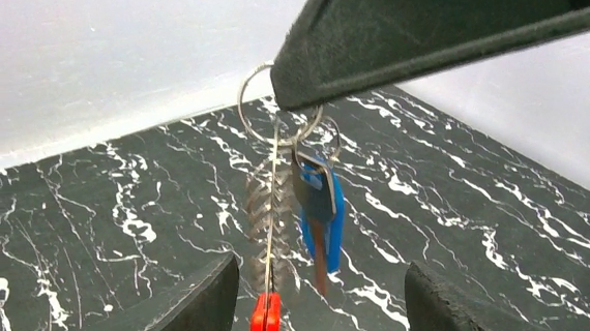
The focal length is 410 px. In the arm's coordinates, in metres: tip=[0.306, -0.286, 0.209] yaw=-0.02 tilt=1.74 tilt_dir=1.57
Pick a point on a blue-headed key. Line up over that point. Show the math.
Blue-headed key: pixel (318, 191)
Spot straight below the gripper: (318, 271)
Offset right in the image ≈ -0.005 m
Offset up in the image ≈ -0.004 m
Image right, in the arm's axes = (cos(yaw), sin(yaw)) = (cos(-0.02), sin(-0.02)) = (1.000, -0.020)
Image up, in the arm's axes = (-sin(yaw), cos(yaw)) = (0.020, 1.000)
Move = offset right × image right + offset up × image up = -0.005 × (1.000, -0.020) + (-0.004) × (0.020, 1.000) = (-0.005, -0.004) m
Target = tip + move = (0.306, -0.286) + (-0.005, -0.004) = (0.301, -0.290) m
Distance to move = √((-0.005)² + (-0.004)²) = 0.006 m
Already lined up (within 0.02 m)? 0.006 < 0.02, so yes
